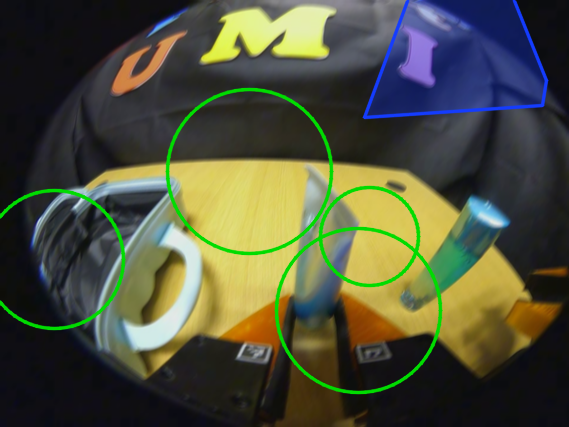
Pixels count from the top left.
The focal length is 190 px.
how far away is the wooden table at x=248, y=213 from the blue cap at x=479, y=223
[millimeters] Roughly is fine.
274 mm
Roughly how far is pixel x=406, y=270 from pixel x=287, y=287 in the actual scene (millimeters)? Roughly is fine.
143 mm
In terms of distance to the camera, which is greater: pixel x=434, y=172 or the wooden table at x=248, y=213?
pixel x=434, y=172
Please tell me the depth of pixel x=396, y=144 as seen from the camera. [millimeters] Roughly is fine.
462 mm
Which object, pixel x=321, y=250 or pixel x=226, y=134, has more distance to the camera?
pixel x=226, y=134
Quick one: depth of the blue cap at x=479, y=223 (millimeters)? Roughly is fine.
66 mm
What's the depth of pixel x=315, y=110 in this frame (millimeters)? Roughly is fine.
417 mm
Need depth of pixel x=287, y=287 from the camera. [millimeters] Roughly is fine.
173 mm
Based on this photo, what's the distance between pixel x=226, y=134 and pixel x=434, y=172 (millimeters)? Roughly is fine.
706 mm
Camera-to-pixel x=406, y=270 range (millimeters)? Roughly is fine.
182 mm
